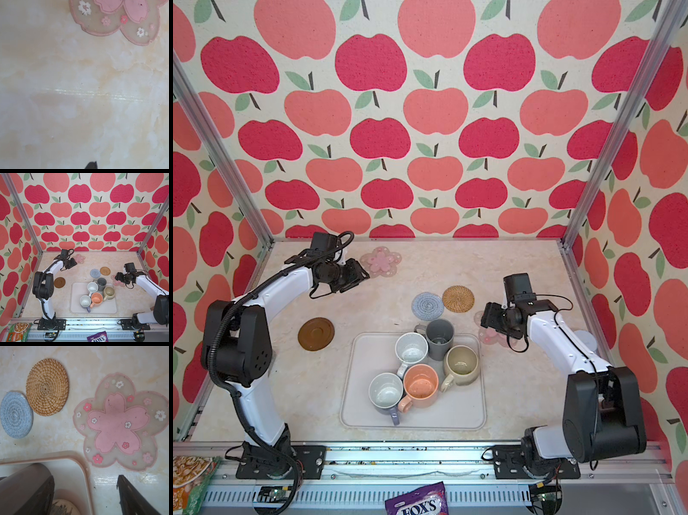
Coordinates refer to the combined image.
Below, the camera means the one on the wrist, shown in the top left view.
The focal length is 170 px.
### What is the distance between the camera and the spot at pixel (49, 69)?
In this image, the depth of the spot at pixel (49, 69) is roughly 18.1 centimetres.

### What is the distance between the camera and the spot at pixel (31, 140)?
The spot at pixel (31, 140) has a depth from the camera of 18.3 centimetres.

### How far from the camera would you say the spot at pixel (156, 145) is?
The spot at pixel (156, 145) sits 22.9 centimetres from the camera.

### How far is the spot at pixel (152, 87) to the spot at pixel (156, 145)?
The direct distance between the spot at pixel (152, 87) and the spot at pixel (156, 145) works out to 8.3 centimetres.

### Quick one: depth of the spot at pixel (152, 87)?
The z-distance from the camera to the spot at pixel (152, 87) is 21.7 centimetres.

### what depth is the spot at pixel (98, 48) at
The distance between the lens and the spot at pixel (98, 48) is 19.2 centimetres.

